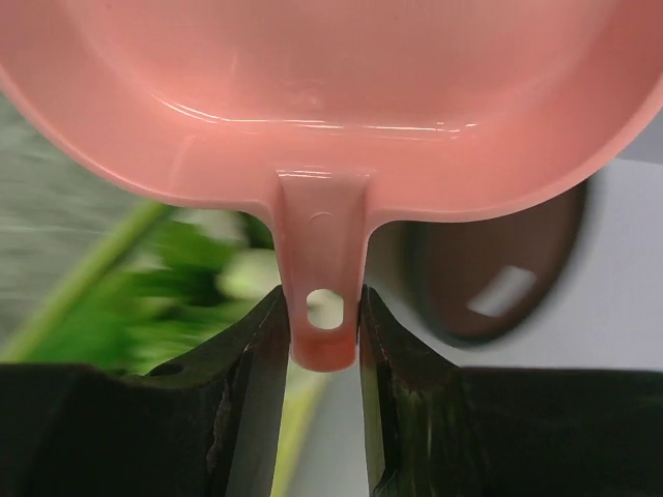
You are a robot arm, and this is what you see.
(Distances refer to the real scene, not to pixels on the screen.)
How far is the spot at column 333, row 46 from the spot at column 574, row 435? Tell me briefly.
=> About 10.6 cm apart.
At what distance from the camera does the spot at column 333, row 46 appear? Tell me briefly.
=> About 11.0 cm.
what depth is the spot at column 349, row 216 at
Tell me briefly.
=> Roughly 11.8 cm.
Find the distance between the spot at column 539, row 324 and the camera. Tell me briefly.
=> About 43.4 cm from the camera.
